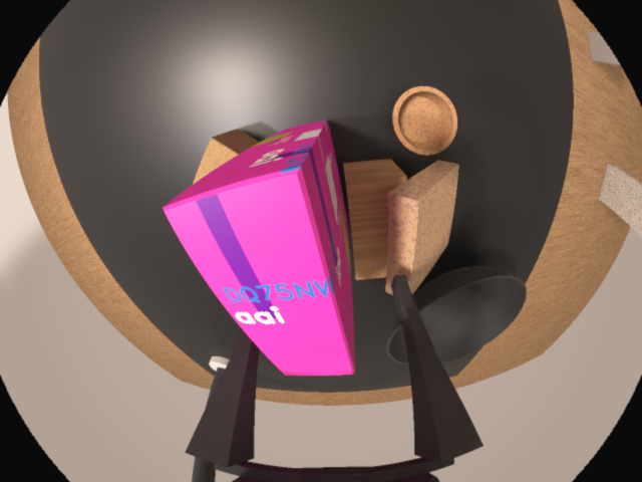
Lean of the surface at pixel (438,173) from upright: 0 deg
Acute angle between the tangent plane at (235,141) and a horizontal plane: 90 deg
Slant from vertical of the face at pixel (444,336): 40 deg
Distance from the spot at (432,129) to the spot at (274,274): 164 mm
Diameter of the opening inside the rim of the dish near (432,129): 44 mm
